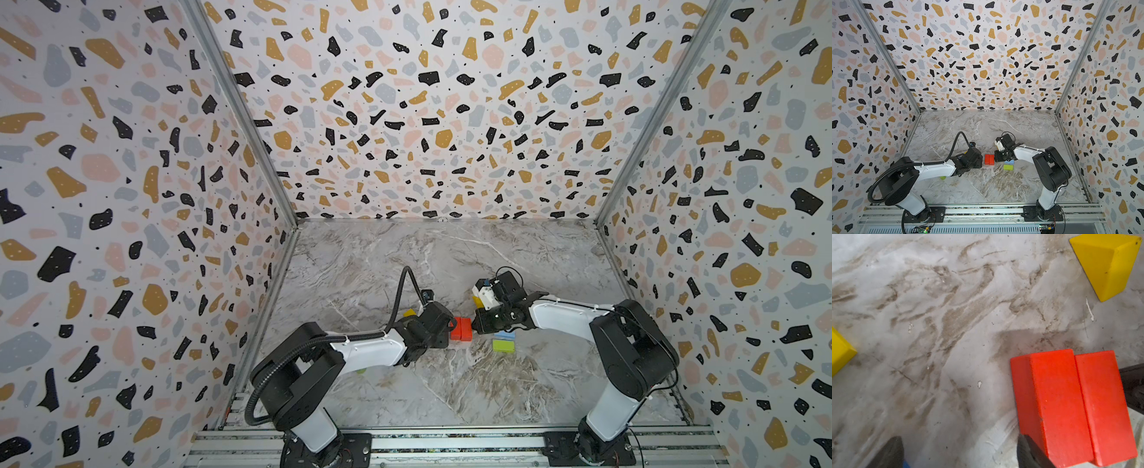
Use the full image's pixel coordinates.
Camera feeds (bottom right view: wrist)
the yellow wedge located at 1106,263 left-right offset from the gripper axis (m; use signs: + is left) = -0.112
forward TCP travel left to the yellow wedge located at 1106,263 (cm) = 9.2
